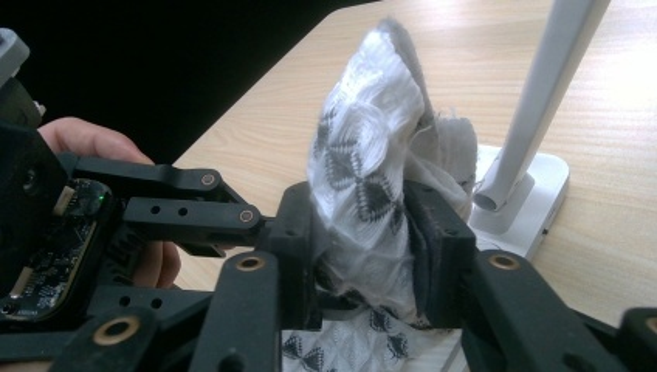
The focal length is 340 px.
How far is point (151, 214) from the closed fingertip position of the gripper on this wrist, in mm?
74

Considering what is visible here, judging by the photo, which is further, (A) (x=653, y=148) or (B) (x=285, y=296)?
(A) (x=653, y=148)

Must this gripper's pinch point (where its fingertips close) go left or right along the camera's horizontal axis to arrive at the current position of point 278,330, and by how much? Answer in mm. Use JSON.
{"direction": "left", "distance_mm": 17}

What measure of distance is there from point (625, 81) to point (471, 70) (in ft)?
0.40

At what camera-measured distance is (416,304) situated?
0.09 metres

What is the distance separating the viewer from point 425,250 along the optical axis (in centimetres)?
8.0

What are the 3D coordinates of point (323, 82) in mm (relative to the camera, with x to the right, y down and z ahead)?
(-7, -139, 455)

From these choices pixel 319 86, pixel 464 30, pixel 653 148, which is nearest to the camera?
pixel 653 148

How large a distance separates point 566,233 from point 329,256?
0.564 feet

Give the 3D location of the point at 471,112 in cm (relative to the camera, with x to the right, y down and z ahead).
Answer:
(12.5, -6.4, 29.1)

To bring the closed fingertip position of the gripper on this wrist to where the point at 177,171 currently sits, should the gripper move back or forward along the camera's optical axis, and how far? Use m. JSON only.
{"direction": "forward", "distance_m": 0.020}

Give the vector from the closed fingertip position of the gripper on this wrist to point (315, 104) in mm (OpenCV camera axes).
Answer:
(-25, -108, 310)

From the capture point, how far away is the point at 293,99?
18.05 inches

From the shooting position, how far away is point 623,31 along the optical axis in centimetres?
27.8

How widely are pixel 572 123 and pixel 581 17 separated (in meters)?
0.18

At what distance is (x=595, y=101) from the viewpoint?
0.800 ft

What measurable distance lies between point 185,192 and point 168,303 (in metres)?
0.04

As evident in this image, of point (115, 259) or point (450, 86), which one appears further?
point (450, 86)

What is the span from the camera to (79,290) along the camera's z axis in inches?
4.23

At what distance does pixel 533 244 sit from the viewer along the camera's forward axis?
181 millimetres

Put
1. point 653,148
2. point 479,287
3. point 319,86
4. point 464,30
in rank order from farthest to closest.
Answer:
point 319,86 → point 464,30 → point 653,148 → point 479,287

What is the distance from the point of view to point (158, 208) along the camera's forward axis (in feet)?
0.41

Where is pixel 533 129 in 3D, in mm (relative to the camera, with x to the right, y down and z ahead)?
(78, -21, 127)

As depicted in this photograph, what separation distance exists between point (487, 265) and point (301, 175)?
0.908 ft

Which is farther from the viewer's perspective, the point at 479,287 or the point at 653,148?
the point at 653,148

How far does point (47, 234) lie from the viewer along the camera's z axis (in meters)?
0.11

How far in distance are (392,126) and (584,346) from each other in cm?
5.7
